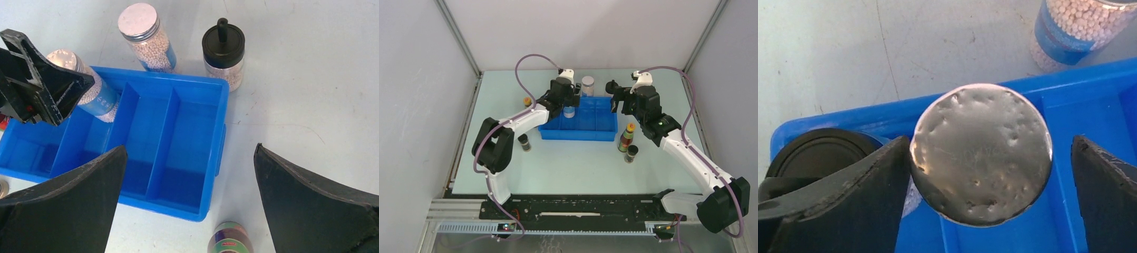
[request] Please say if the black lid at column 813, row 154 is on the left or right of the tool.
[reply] Left
